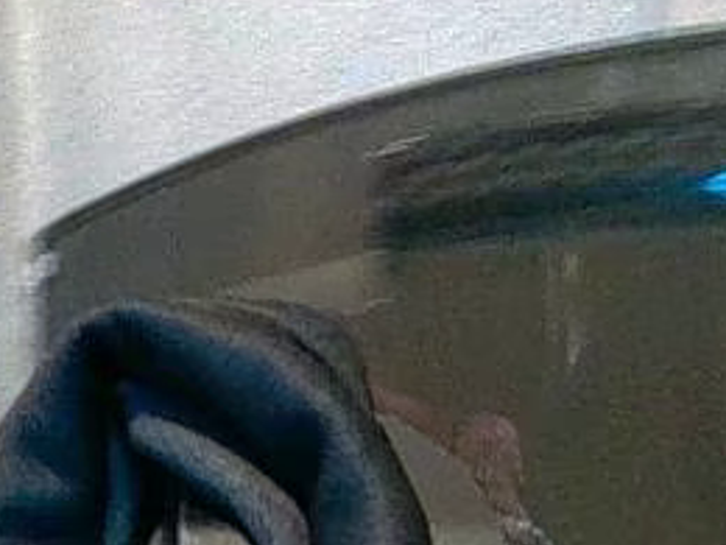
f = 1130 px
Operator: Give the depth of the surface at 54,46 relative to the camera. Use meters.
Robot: 0.65m from the camera.
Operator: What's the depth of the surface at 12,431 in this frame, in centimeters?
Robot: The camera is 10cm from the surface at 12,431.
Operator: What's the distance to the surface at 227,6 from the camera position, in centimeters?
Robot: That's 60cm.
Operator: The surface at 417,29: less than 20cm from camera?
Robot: No.
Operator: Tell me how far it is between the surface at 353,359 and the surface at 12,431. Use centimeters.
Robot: approx 3cm
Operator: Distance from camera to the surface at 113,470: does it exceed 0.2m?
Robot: No.
